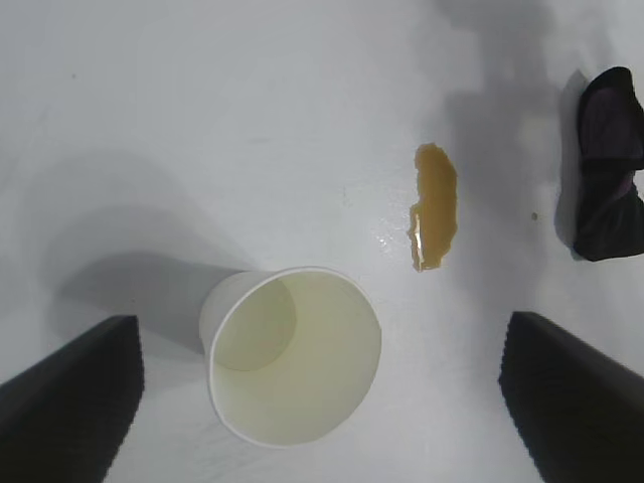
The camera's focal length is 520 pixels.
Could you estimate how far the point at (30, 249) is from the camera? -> Relative to the camera, the point at (30, 249) sits at a depth of 223 mm.
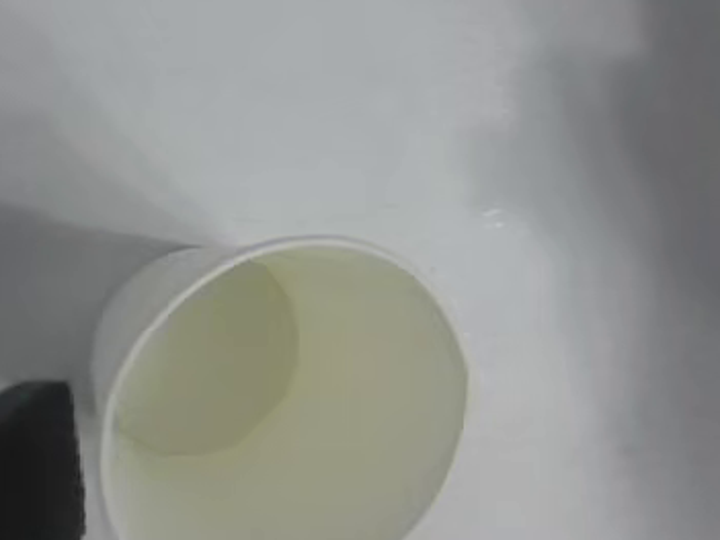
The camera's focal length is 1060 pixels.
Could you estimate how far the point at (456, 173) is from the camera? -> Relative to the camera, the point at (456, 173) sits at a depth of 288 mm.
